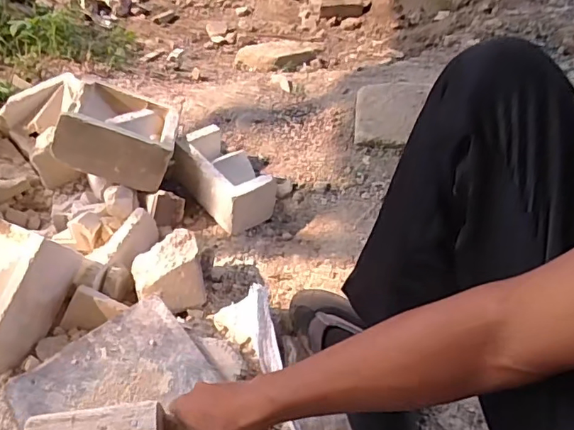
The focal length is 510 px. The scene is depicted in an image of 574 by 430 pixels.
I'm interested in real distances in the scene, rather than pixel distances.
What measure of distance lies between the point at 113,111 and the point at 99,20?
116.3 centimetres

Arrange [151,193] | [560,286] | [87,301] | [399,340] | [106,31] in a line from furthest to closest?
[106,31]
[151,193]
[87,301]
[399,340]
[560,286]

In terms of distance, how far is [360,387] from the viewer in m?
0.435

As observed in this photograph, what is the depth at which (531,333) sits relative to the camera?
36.4cm

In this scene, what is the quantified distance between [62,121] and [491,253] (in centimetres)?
69.0

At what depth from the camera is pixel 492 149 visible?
0.485m

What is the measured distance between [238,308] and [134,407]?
0.988 ft

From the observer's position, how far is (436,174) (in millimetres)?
525

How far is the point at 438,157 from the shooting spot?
1.702 ft

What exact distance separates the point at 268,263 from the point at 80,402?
1.284 feet

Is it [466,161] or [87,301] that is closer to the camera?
[466,161]

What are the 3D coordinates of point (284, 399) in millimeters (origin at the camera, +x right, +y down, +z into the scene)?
(-4, 172, 475)

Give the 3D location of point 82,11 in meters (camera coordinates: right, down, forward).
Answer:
(-0.798, -0.787, 1.935)

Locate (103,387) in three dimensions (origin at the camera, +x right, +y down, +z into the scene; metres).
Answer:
(-0.246, 0.229, 0.658)

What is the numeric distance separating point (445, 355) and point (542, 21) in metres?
1.531

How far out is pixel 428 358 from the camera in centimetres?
40.8

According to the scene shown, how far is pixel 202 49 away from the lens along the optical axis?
1.884m

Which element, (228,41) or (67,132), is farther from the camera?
(228,41)

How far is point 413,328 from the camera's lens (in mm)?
425

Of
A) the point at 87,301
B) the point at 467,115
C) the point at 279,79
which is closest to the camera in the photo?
the point at 467,115

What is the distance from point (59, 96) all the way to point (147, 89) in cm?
22.8

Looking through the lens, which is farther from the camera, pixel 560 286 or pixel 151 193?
pixel 151 193

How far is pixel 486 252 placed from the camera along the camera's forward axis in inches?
19.87
